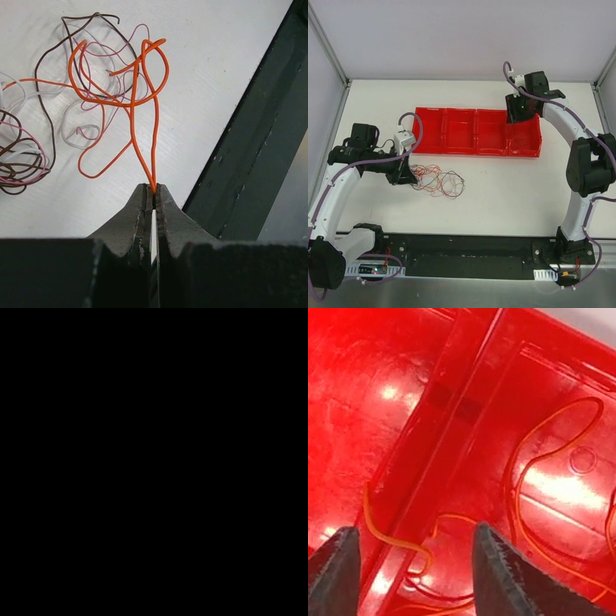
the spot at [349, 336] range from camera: 23.4 cm.
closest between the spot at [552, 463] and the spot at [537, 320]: The spot at [537, 320].
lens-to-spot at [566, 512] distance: 24.3 cm.
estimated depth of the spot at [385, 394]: 23.8 cm.
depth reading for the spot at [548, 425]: 23.5 cm.
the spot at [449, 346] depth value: 15.8 cm.
